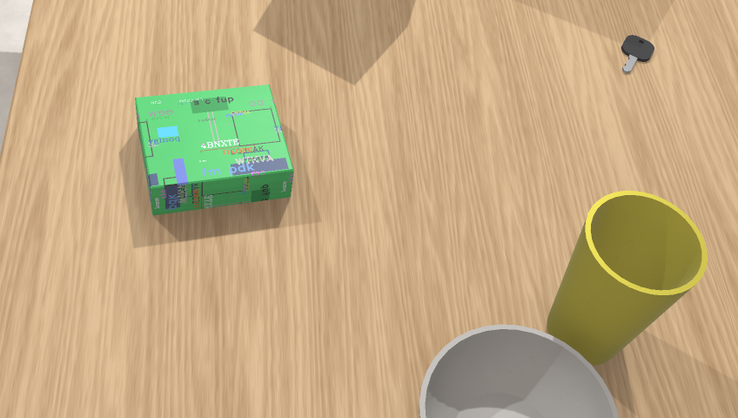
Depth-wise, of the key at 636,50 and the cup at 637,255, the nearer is the cup.
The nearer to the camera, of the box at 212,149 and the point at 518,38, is the box at 212,149.
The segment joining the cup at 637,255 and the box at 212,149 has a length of 26.3 cm.
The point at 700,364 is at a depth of 55.2 cm.
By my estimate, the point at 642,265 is 52.4 cm from the camera.
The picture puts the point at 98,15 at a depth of 65.4 cm.
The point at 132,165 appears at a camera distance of 57.9 cm.
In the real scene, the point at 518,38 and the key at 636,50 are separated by 9.5 cm, point to point.
